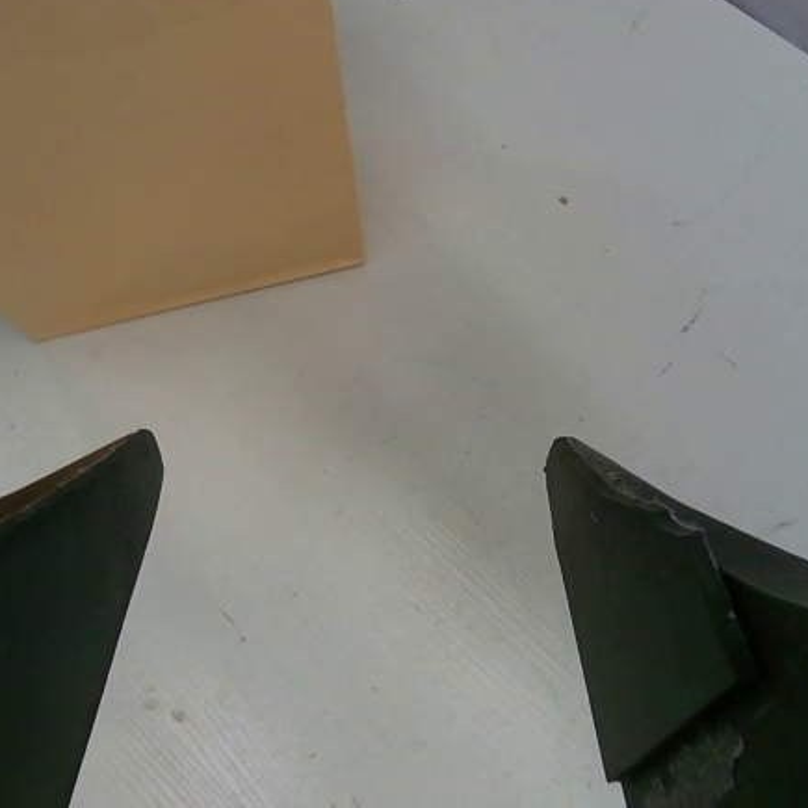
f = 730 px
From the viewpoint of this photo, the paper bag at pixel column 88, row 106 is 28.3 cm away.
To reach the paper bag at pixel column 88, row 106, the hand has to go left.
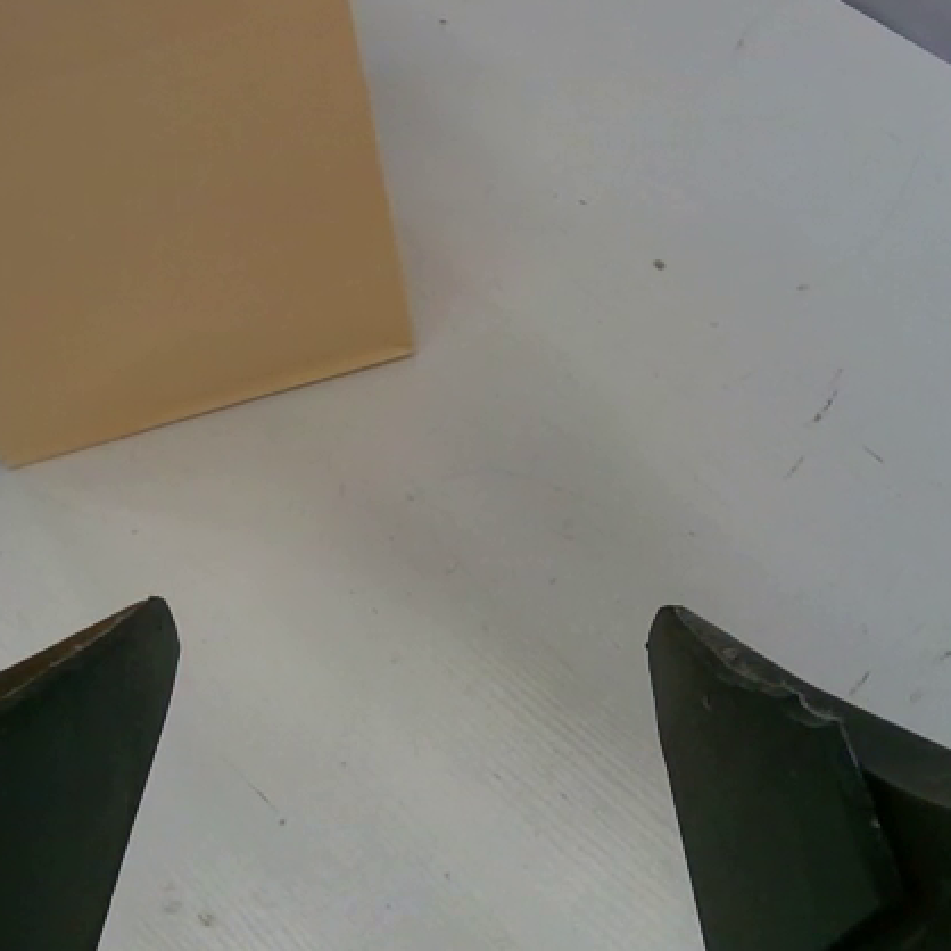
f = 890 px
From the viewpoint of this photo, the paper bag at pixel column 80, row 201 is 29.5 cm away.
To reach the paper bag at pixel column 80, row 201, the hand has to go left.
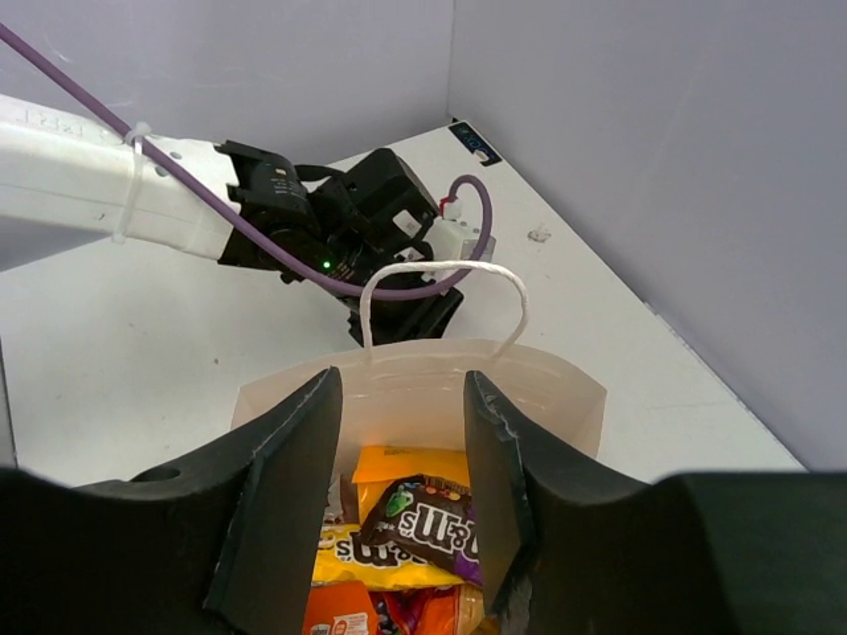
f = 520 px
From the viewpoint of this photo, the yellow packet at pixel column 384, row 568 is 31.7 cm away.
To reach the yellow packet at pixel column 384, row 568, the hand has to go left.
